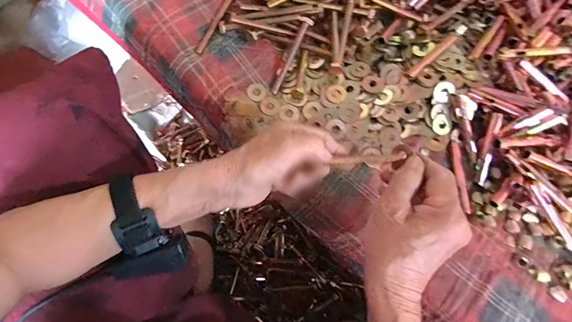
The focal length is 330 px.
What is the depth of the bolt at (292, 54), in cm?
42.9
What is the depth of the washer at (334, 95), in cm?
42.1
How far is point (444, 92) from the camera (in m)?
0.400
